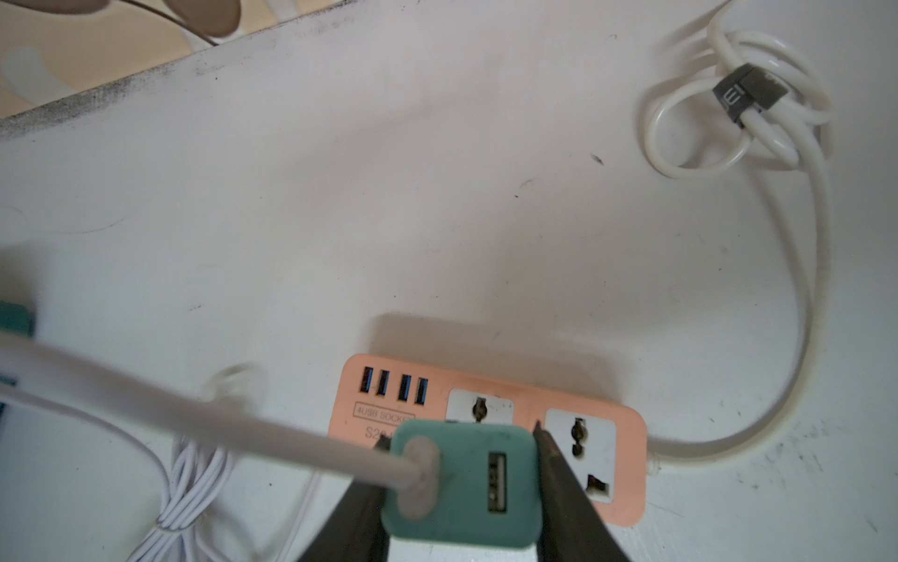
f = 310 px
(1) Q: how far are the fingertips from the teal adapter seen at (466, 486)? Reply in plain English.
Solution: Close to 2.1 centimetres.
